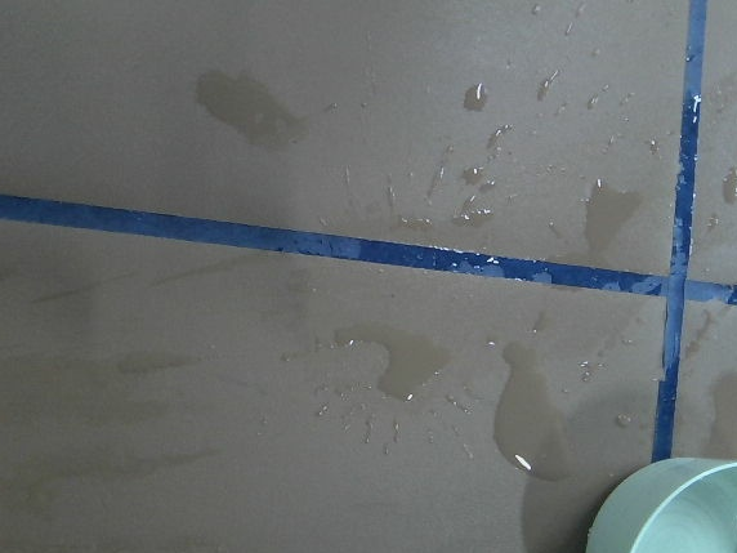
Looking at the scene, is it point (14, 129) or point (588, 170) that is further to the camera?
point (588, 170)

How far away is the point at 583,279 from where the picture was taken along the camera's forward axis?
0.288m

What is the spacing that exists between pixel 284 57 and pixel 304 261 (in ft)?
0.291

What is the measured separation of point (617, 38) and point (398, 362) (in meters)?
0.190

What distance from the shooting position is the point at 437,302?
0.274 meters

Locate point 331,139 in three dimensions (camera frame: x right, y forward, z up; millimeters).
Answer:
(-16, 265, 60)

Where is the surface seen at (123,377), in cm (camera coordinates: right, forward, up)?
(-10.1, 24.8, -4.2)

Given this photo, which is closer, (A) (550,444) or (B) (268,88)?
(B) (268,88)

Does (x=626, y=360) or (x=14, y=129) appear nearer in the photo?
(x=14, y=129)

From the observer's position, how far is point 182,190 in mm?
253

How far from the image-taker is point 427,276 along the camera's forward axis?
0.273 metres

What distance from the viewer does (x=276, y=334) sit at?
260mm

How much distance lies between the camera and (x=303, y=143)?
0.263m

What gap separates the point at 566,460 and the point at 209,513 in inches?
6.54

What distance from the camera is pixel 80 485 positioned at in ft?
0.801

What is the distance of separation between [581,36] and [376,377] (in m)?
0.190

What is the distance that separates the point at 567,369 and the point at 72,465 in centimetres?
22.3

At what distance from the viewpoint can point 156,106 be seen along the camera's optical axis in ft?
0.823

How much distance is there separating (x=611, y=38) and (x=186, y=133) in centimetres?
20.6

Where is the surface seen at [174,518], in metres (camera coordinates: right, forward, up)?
(-0.082, 0.251, -0.102)

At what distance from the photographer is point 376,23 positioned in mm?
269
